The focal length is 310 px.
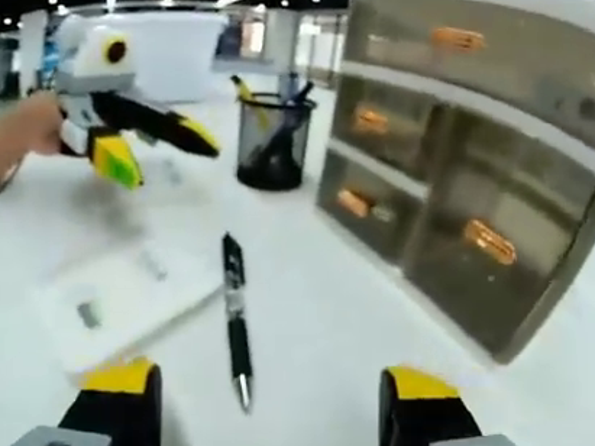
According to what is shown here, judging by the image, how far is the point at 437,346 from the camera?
0.579 ft

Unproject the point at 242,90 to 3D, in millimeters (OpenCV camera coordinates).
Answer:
(-59, -146, 311)

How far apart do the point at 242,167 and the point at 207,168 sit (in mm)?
59

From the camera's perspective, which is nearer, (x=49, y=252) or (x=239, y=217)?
(x=49, y=252)

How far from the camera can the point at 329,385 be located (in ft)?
0.482

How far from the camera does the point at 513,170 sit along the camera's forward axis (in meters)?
0.139

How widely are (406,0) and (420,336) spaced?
22.9cm

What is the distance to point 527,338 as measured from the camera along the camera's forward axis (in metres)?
0.141

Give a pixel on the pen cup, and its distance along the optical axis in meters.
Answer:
(274, 139), 0.310 meters

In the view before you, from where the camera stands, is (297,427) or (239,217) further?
(239,217)

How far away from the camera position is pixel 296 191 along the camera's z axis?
341mm

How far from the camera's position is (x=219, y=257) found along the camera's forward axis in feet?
0.744

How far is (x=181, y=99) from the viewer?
0.721 metres

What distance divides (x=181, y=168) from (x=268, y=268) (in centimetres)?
20.8

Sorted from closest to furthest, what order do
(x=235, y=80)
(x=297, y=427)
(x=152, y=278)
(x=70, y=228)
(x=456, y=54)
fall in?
(x=297, y=427), (x=456, y=54), (x=152, y=278), (x=70, y=228), (x=235, y=80)

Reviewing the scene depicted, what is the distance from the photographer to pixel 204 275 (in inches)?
7.56

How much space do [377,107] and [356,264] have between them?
12.3cm

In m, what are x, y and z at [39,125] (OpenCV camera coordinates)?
(-0.254, -0.100, 0.213)
